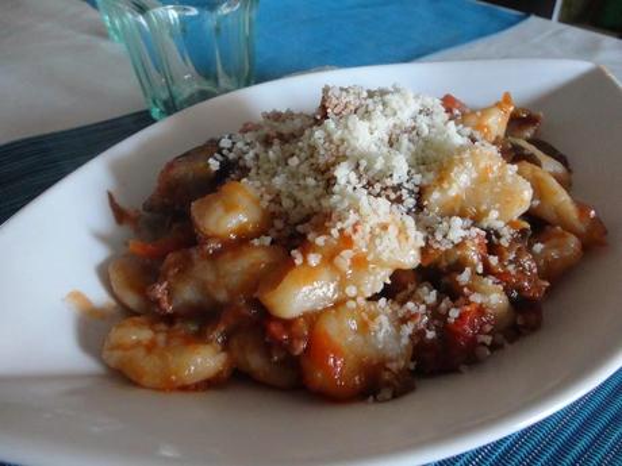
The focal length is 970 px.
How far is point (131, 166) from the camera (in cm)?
37.3
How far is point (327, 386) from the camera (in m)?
0.299
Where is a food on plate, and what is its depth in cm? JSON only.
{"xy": [346, 249], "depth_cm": 30.2}
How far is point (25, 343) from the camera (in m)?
0.303
